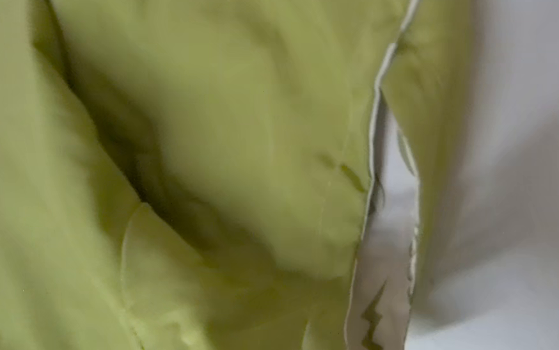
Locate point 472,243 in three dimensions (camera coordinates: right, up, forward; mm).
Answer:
(59, -19, 122)

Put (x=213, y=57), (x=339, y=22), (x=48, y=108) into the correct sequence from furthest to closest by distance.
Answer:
1. (x=48, y=108)
2. (x=213, y=57)
3. (x=339, y=22)

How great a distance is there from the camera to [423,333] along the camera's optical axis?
0.442 feet

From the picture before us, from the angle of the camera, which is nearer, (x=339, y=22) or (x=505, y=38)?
(x=505, y=38)

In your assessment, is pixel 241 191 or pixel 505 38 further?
pixel 241 191

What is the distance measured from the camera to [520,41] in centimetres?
11.2

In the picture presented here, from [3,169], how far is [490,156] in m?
0.21

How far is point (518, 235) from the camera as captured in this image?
112 millimetres

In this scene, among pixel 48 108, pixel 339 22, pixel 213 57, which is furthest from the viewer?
pixel 48 108

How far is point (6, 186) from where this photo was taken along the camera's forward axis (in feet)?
0.73

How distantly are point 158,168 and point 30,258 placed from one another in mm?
74

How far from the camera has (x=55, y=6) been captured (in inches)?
7.71

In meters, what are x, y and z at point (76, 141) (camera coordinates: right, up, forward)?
(-0.076, 0.012, 0.182)

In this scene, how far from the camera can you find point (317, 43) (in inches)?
5.61

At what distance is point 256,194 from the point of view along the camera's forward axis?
164mm

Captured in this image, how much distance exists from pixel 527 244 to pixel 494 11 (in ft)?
0.21

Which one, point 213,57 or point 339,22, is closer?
point 339,22

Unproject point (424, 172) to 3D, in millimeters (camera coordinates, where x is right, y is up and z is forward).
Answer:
(44, 1, 123)

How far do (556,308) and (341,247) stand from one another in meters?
0.07

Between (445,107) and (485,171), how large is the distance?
0.071ft

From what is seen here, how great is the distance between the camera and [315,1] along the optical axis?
0.456ft

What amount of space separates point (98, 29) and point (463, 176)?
0.15m

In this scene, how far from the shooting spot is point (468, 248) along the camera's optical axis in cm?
12.3
